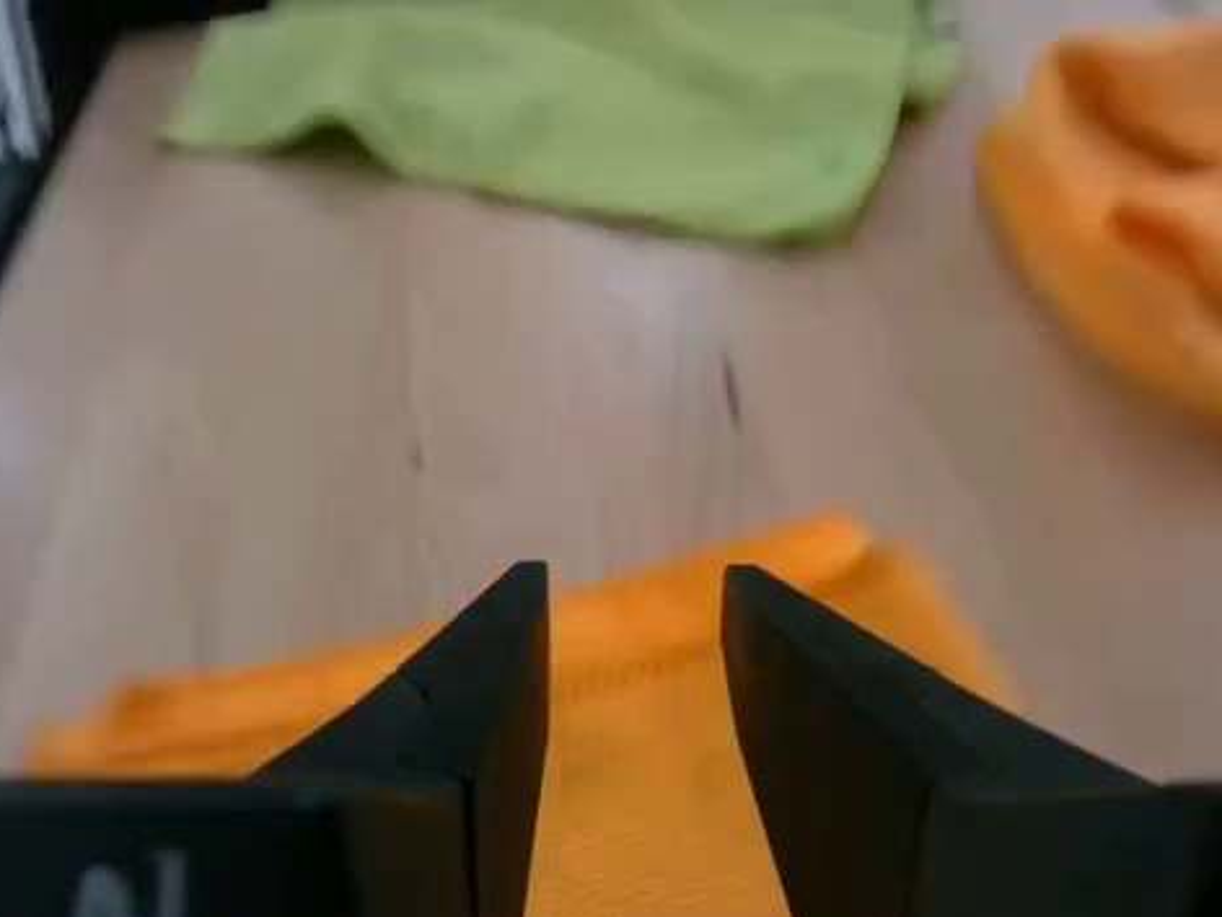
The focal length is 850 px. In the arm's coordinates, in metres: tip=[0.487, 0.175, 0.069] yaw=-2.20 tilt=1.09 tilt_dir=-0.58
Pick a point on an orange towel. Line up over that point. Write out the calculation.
Orange towel: pixel (651, 850)
Going straight down, the gripper lands at: (644, 816)
Error right in the image ≈ 0.001 m
Error up in the image ≈ -0.007 m
Image right, in the arm's axes = (cos(yaw), sin(yaw)) = (cos(-2.20), sin(-2.20)) = (-0.589, -0.808)
Image up, in the arm's axes = (-sin(yaw), cos(yaw)) = (0.808, -0.589)
Move = error right * image right + error up * image up = 0.001 * (-0.589, -0.808) + (-0.007) * (0.808, -0.589) = (-0.006, 0.003) m
Goal = tip + move = (0.487, 0.175) + (-0.006, 0.003) = (0.481, 0.178) m
Length of the move = sqrt((-0.006)^2 + 0.003^2) = 0.007 m
Lined up before moving (within 0.02 m)? 0.007 < 0.02, so yes
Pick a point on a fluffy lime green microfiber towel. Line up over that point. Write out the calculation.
Fluffy lime green microfiber towel: pixel (697, 115)
Going straight down, the gripper lands at: (644, 816)
Error right in the image ≈ 0.037 m
Error up in the image ≈ 0.260 m
Image right, in the arm's axes = (cos(yaw), sin(yaw)) = (cos(-2.20), sin(-2.20)) = (-0.589, -0.808)
Image up, in the arm's axes = (-sin(yaw), cos(yaw)) = (0.808, -0.589)
Move = error right * image right + error up * image up = 0.037 * (-0.589, -0.808) + 0.260 * (0.808, -0.589) = (0.188, -0.183) m
Goal = tip + move = (0.487, 0.175) + (0.188, -0.183) = (0.675, -0.008) m
Length of the move = sqrt(0.188^2 + (-0.183)^2) = 0.262 m
Lined up before moving (within 0.02 m)? 0.262 >= 0.02, so no
